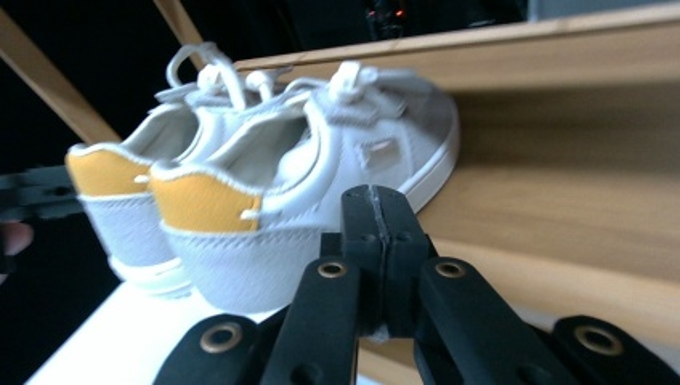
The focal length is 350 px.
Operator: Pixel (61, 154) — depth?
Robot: Approximately 102.1 centimeters.
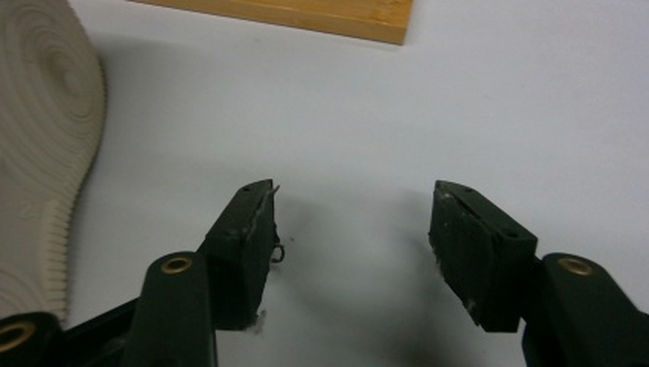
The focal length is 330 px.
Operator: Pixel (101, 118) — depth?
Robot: Approximately 13.8 centimeters.
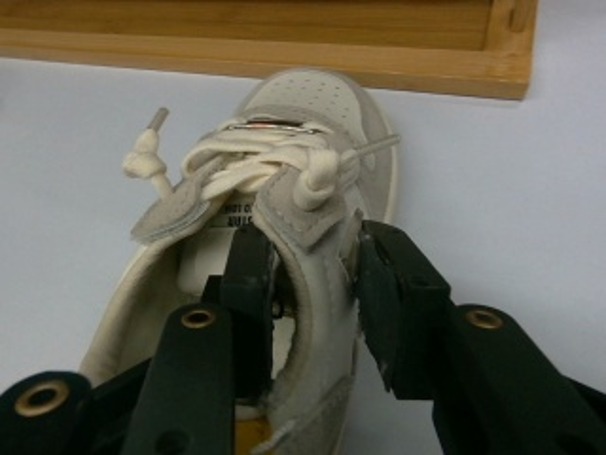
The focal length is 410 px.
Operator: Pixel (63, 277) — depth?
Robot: Approximately 17.4 centimeters.
